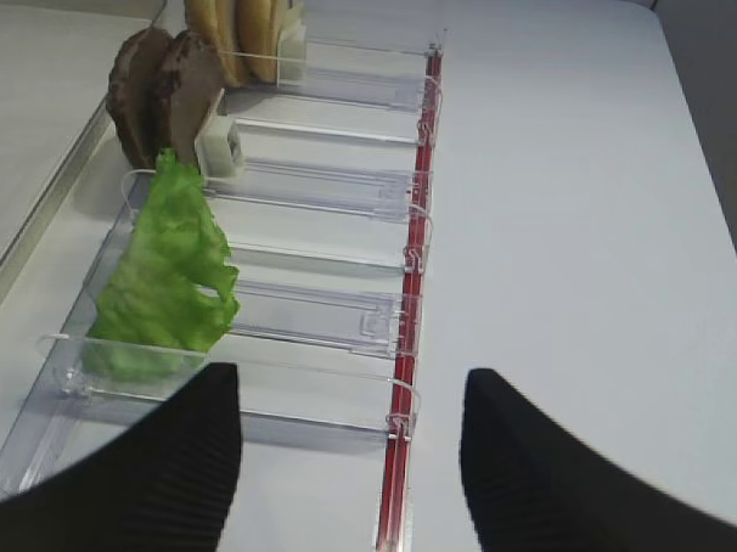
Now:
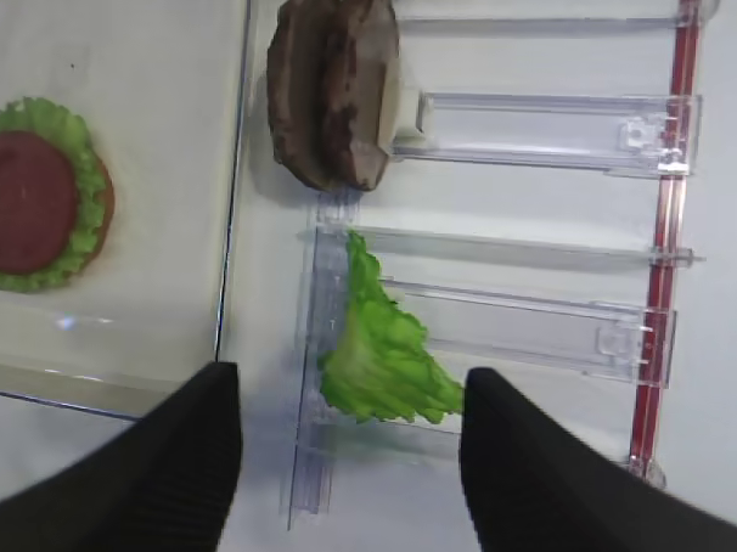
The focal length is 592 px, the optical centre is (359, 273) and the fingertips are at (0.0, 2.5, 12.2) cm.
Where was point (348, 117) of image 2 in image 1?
[174, 79]
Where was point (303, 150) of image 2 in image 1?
[132, 106]
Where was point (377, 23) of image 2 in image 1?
[209, 57]
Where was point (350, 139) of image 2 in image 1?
[172, 92]
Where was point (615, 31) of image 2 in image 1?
[377, 145]
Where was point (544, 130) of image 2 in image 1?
[326, 188]
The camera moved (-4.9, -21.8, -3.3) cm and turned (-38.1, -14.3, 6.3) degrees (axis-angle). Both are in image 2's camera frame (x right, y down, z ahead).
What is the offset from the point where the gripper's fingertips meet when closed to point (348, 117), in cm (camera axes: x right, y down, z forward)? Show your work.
Same point in image 1: (174, 79)
Lens distortion: small
Corrected for the turn = (174, 79) rotated by (38.1, 14.3, -6.3) degrees = (206, -527)
Parallax in y = -527 - 117 = -644 px
Pixels from centre = -527 - 273 = -800 px
Depth = (focal length × move down - pixels from centre × move ahead) / parallax = (592 × (-21.8) - (-800) × (-3.3)) / (-644) = (-12905.6 - 2640) / (-644) = -15545.6 / (-644) = 24.1 cm
Right of the camera = (x - centre x) × depth / focal length = (348 - 359) × 24.1 / 592 = -0.4 cm
Down from the camera = (y - centre y) × depth / focal length = (117 - 273) × 24.1 / 592 = -6.4 cm
Offset = (right, down, depth) - fingertips = (-0.4, -6.4, 24.1) - (0.0, 2.5, 12.2) = (-0.4, -8.9, 11.9) cm
If I closed now, would that point be between the fingertips? no
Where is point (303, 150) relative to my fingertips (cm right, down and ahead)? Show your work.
Same point in image 1: (132, 106)
Lens distortion: small
Corrected for the turn = (132, 106) rotated by (38.1, 14.3, -6.3) degrees = (165, -442)
Parallax in y = -442 - 150 = -592 px
Pixels from centre = -442 - 273 = -715 px
Depth = (focal length × move down - pixels from centre × move ahead) / parallax = (592 × (-21.8) - (-715) × (-3.3)) / (-592) = (-12905.6 - 2359.5) / (-592) = -15265.1 / (-592) = 25.8 cm
Right of the camera = (x - centre x) × depth / focal length = (303 - 359) × 25.8 / 592 = -2.4 cm
Down from the camera = (y - centre y) × depth / focal length = (150 - 273) × 25.8 / 592 = -5.4 cm
Offset = (right, down, depth) - fingertips = (-2.4, -5.4, 25.8) - (0.0, 2.5, 12.2) = (-2.4, -7.9, 13.6) cm
If I closed now, would that point be between the fingertips? no
